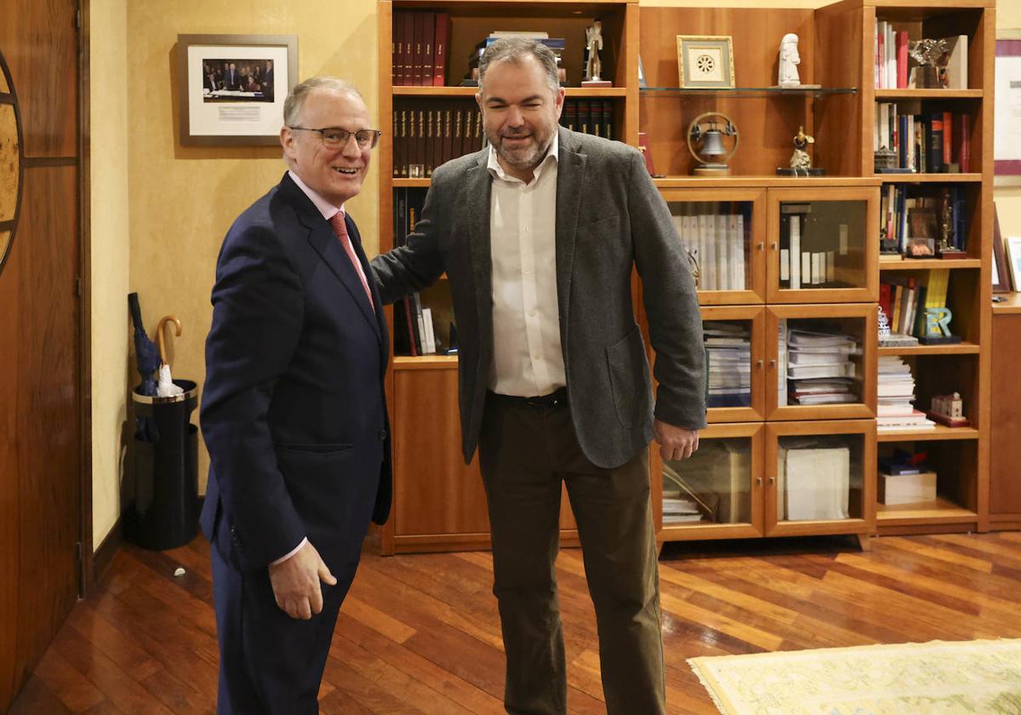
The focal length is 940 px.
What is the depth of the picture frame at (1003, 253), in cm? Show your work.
Edge pixels: (994, 202), (994, 291)
Actual span ≈ 39.4 cm
Span in the image = 291 - 202 = 89 px
Depth = focal length * actual span / span in the image = 940 * 39.4 / 89 = 416.1 cm
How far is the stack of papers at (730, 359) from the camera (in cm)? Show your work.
Edge pixels: (726, 321), (731, 407)
Actual span ≈ 33.5 cm
Span in the image = sqrt((731 - 726)^2 + (407 - 321)^2) = 86 px
Depth = focal length * actual span / span in the image = 940 * 33.5 / 86 = 366.2 cm
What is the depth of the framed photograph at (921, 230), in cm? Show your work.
Edge pixels: (921, 208), (920, 258)
Actual span ≈ 21.2 cm
Span in the image = sqrt((921 - 920)^2 + (258 - 208)^2) = 50 px
Depth = focal length * actual span / span in the image = 940 * 21.2 / 50 = 398.6 cm
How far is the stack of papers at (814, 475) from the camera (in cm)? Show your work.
Edge pixels: (813, 440), (813, 521)
Actual span ≈ 32.1 cm
Span in the image = 521 - 440 = 81 px
Depth = focal length * actual span / span in the image = 940 * 32.1 / 81 = 372.5 cm
